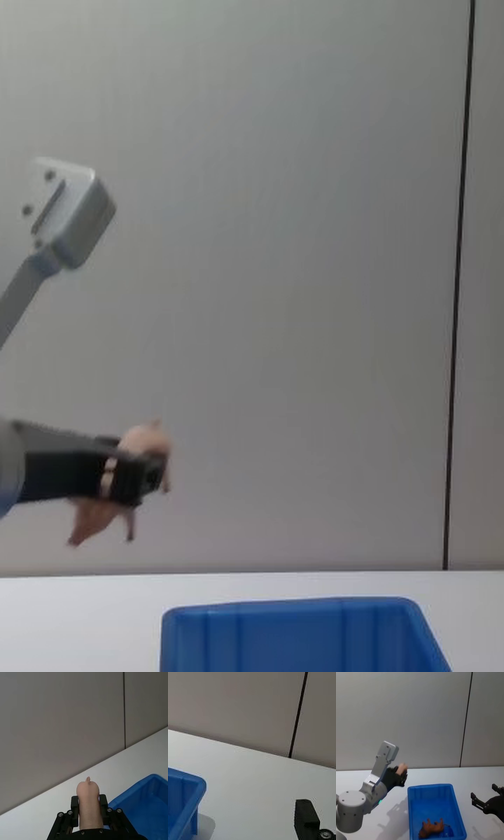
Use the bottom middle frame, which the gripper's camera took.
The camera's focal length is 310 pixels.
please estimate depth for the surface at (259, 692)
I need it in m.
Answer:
0.49 metres
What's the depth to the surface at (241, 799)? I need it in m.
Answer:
0.44 metres
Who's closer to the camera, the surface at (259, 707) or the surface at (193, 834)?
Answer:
The surface at (193, 834)
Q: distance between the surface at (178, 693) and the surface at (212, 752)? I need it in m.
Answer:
0.12 metres
